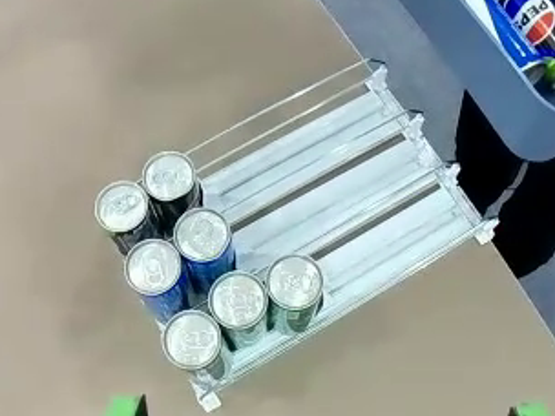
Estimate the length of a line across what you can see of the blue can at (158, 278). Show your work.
Real span ≈ 4.7 cm
Opposite edges: (140, 292), (182, 261)
Span in the image = √((182 − 140)² + (292 − 261)²) = 52 px
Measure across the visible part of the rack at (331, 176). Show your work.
Real span ≈ 26.0 cm
Opposite edges: (233, 126), (348, 313)
Span in the image = √((348 − 233)² + (313 − 126)²) = 220 px
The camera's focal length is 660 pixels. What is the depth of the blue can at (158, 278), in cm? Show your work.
Depth = focal length × real span / span in the image = 660 × 4.7 / 52 = 59.7 cm
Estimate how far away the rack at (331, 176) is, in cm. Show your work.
Depth = focal length × real span / span in the image = 660 × 26.0 / 220 = 78.0 cm
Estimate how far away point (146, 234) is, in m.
0.636
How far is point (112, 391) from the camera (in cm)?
67.2
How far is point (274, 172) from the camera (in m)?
0.756
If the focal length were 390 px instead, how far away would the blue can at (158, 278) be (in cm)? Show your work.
Depth = focal length × real span / span in the image = 390 × 4.7 / 52 = 35.2 cm
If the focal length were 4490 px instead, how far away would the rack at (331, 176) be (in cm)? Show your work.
Depth = focal length × real span / span in the image = 4490 × 26.0 / 220 = 530.6 cm
